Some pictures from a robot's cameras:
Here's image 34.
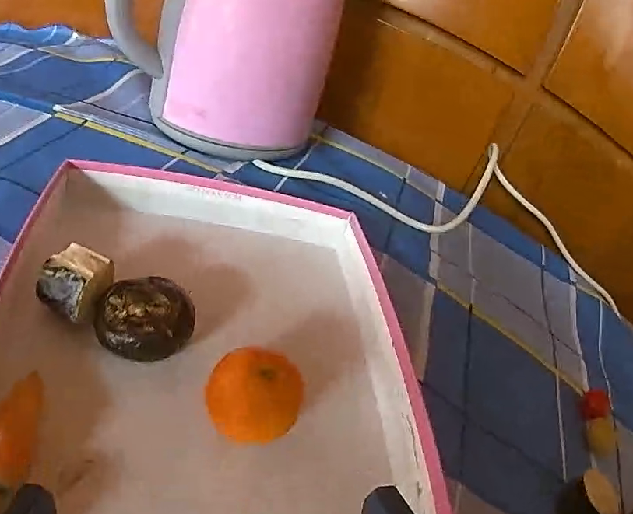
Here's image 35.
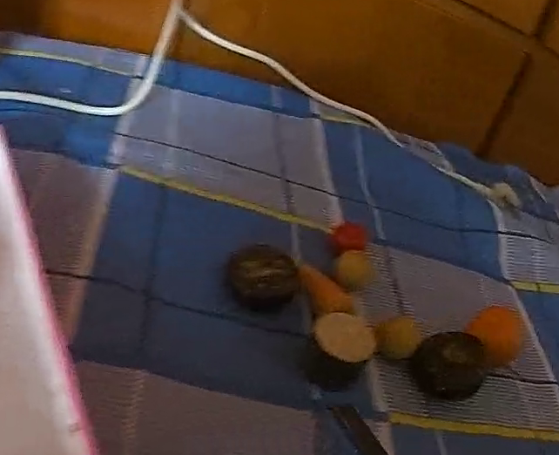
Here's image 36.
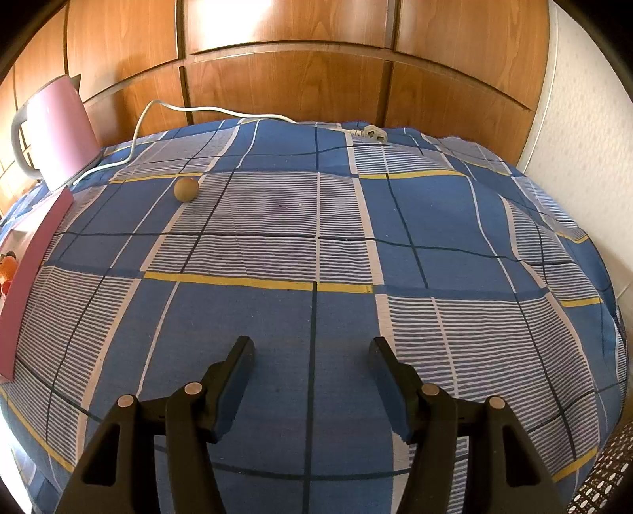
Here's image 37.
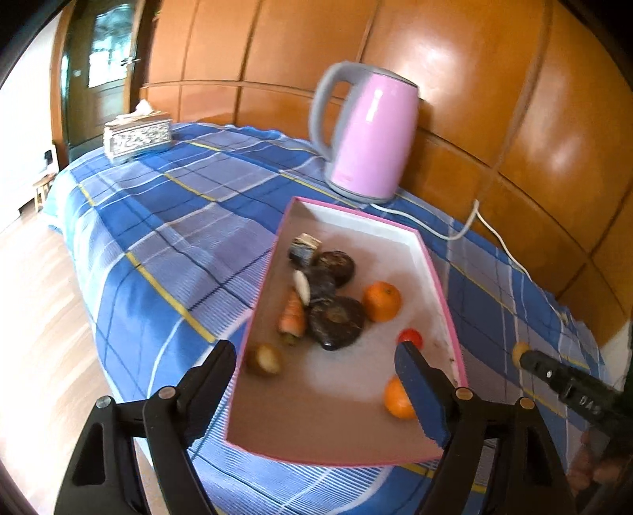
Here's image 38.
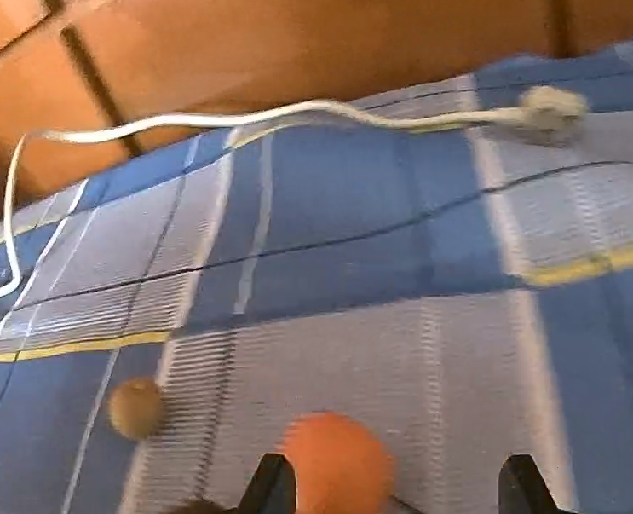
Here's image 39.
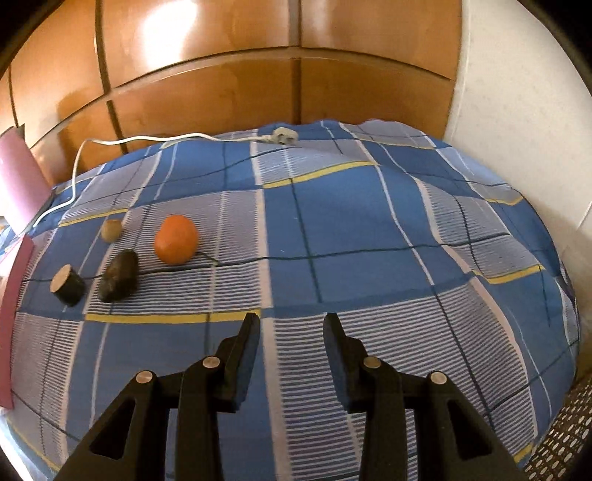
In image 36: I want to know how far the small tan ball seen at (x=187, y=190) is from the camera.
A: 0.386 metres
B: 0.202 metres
B
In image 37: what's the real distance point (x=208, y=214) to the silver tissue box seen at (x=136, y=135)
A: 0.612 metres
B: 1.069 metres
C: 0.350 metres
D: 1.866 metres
C
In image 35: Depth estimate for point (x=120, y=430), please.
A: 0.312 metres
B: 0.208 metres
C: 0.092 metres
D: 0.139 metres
B
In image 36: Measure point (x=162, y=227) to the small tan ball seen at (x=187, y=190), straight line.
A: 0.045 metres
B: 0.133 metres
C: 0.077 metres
A
